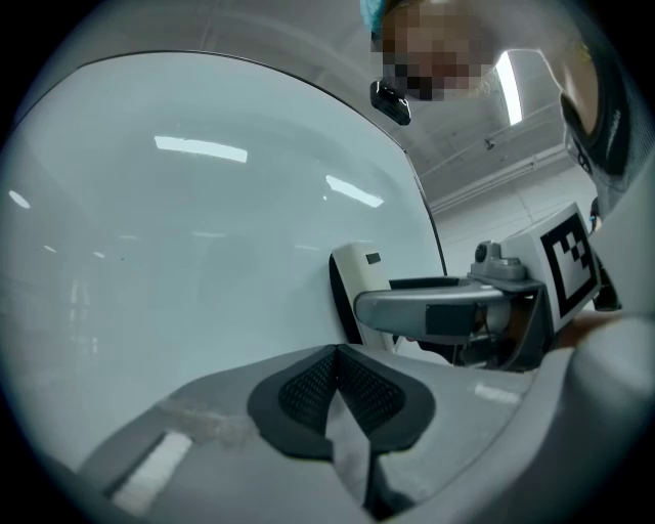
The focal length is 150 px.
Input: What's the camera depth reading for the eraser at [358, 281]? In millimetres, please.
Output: roughly 137 mm
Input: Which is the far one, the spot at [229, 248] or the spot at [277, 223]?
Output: the spot at [277, 223]
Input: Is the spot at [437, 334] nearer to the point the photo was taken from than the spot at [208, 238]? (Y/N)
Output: Y
